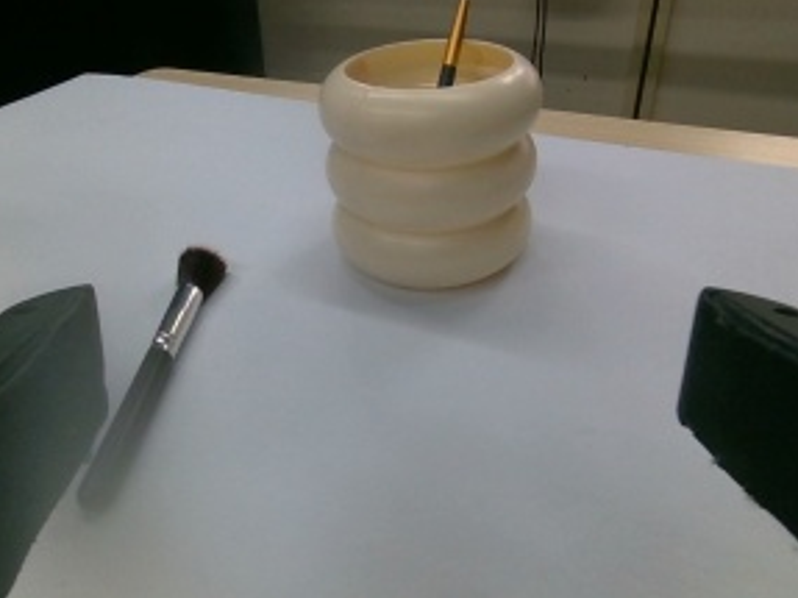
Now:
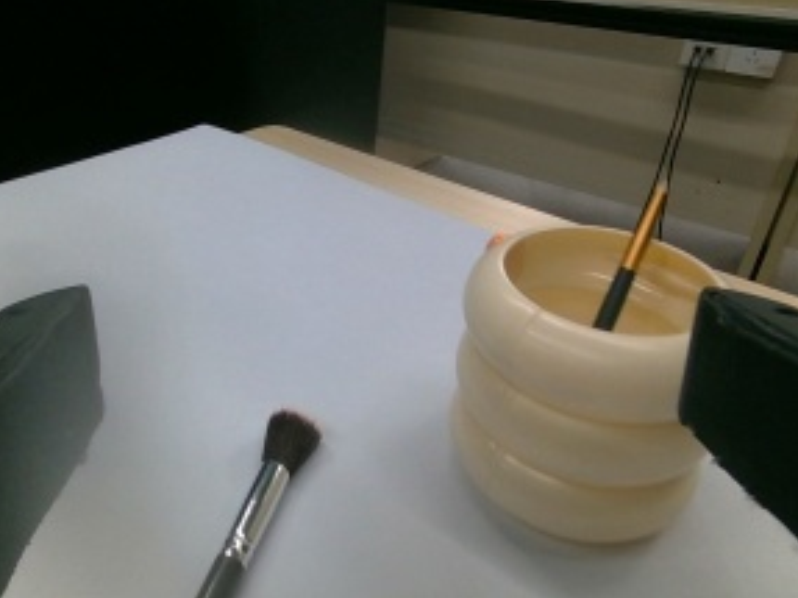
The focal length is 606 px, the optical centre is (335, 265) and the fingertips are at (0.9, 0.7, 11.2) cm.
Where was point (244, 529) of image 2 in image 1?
[168, 329]
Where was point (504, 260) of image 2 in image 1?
[345, 69]
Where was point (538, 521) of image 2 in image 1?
[414, 280]
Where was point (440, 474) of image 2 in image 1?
[333, 273]
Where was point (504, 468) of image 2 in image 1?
[379, 245]
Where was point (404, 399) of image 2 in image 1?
[298, 233]
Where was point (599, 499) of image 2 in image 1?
[457, 241]
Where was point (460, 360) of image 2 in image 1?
[330, 172]
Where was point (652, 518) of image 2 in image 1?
[508, 247]
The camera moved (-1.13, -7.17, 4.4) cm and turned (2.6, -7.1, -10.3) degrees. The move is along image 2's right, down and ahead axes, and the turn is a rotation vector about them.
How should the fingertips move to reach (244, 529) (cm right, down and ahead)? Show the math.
Same point in image 1: (168, 329)
Lens distortion: small
Corrected for the turn = (168, 329) rotated by (-2.6, 7.1, 10.3) degrees = (235, 331)
Parallax in y = 331 − 529 = -198 px
Pixels from centre = 331 − 265 = 66 px
Depth = (focal length × move down − pixels from centre × move ahead) / parallax = (606 × (-7.17) − 66 × 4.4) / (-198) = (-4345.02 − 290.4) / (-198) = -4635.42 / (-198) = 23.4 cm
Right of the camera = (x − centre x) × depth / focal length = (244 − 335) × 23.4 / 606 = -3.5 cm
Down from the camera = (y − centre y) × depth / focal length = (529 − 265) × 23.4 / 606 = 10.2 cm
Offset = (right, down, depth) − fingertips = (-3.5, 10.2, 23.4) − (0.9, 0.7, 11.2) = (-4.4, 9.5, 12.2) cm
Between the fingers? no
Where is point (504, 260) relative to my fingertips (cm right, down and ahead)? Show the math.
Same point in image 1: (345, 69)
Lens distortion: small
Corrected for the turn = (345, 69) rotated by (-2.6, 7.1, 10.3) degrees = (452, 108)
Parallax in y = 108 − 260 = -152 px
Pixels from centre = 108 − 265 = -157 px
Depth = (focal length × move down − pixels from centre × move ahead) / parallax = (606 × (-7.17) − (-157) × 4.4) / (-152) = (-4345.02 − (-690.8)) / (-152) = -3654.22 / (-152) = 24.0 cm
Right of the camera = (x − centre x) × depth / focal length = (504 − 335) × 24.0 / 606 = 6.7 cm
Down from the camera = (y − centre y) × depth / focal length = (260 − 265) × 24.0 / 606 = -0.2 cm
Offset = (right, down, depth) − fingertips = (6.7, -0.2, 24.0) − (0.9, 0.7, 11.2) = (5.8, -0.9, 12.8) cm
Between the fingers? no
